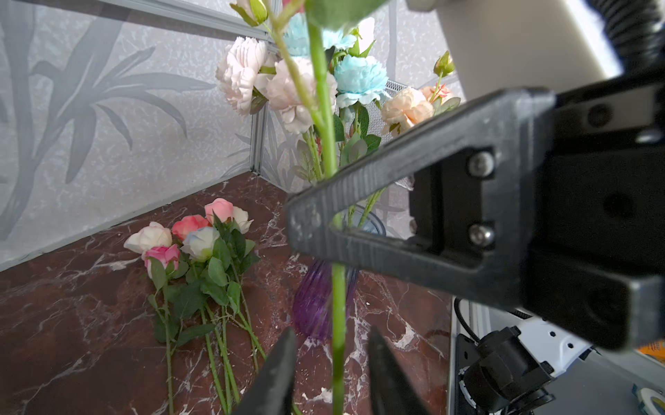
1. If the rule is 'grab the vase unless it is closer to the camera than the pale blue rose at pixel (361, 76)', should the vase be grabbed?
yes
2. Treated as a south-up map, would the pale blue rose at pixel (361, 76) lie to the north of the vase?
no
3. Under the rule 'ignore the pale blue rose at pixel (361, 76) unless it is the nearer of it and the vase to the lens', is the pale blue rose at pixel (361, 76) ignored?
no
